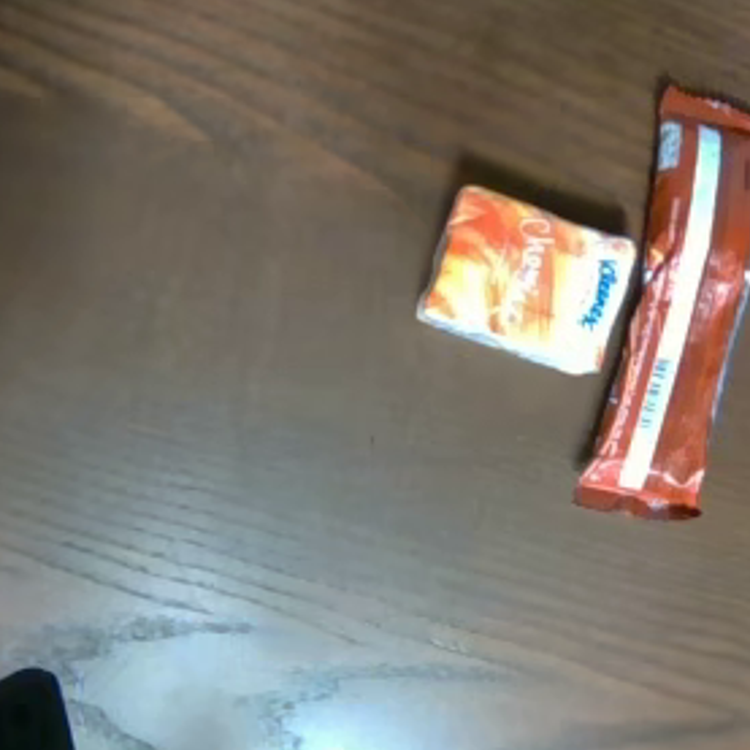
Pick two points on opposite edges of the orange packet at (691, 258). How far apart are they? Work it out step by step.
True size ≈ 17.1 cm
Opposite edges: (636, 512), (725, 105)
Size in pixels = √((725 − 636)² + (512 − 105)²) = 417 px
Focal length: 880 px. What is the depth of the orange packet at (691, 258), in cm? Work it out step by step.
Depth = focal length × true size ÷ size in pixels = 880 × 17.1 ÷ 417 = 36.1 cm
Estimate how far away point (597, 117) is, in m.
0.364
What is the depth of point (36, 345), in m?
0.340
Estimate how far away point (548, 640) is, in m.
0.375
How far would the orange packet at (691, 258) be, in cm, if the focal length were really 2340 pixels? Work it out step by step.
Depth = focal length × true size ÷ size in pixels = 2340 × 17.1 ÷ 417 = 96.0 cm
